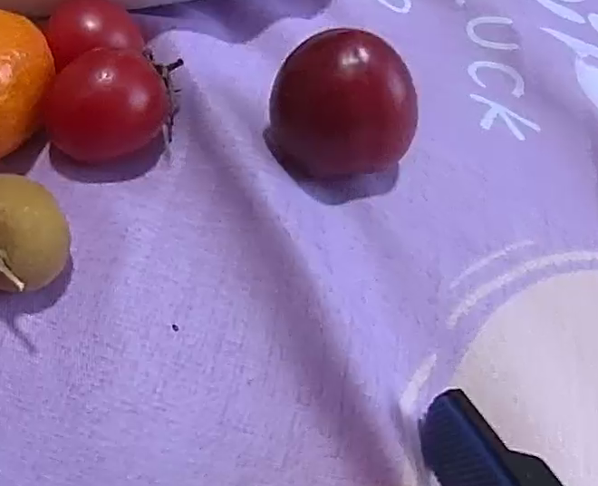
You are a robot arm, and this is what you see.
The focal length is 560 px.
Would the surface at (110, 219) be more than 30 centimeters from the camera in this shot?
No
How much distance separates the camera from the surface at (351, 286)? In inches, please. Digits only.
5.2
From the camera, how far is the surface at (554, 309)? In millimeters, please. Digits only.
144
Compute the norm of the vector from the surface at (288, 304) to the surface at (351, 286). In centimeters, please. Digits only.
1.6
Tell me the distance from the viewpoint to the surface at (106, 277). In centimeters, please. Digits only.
12.9
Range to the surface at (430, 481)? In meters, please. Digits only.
0.108
